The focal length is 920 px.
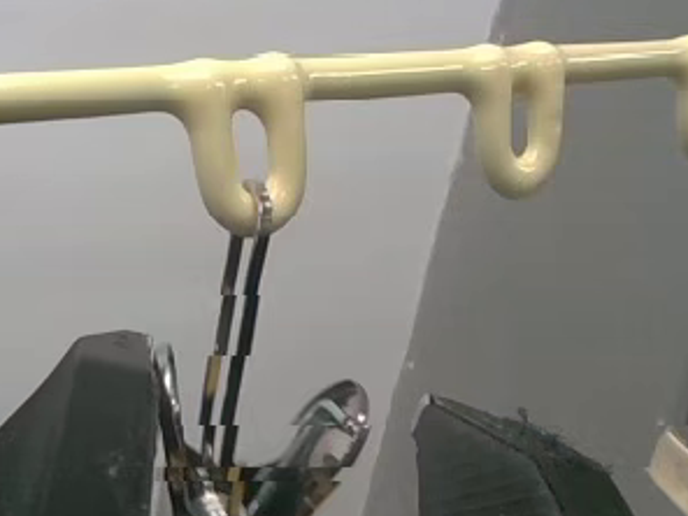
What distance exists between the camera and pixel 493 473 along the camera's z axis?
88mm

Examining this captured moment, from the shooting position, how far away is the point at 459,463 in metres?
0.10

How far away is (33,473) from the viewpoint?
0.07 meters

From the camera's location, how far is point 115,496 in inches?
2.67

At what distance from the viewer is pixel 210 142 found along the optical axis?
0.11m

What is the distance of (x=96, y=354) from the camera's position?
0.296 feet

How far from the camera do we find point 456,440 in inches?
3.80

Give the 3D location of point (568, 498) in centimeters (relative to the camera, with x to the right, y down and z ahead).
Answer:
(1.9, 2.0, 7.8)

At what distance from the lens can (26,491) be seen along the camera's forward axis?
67 millimetres

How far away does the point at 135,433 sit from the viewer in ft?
0.25
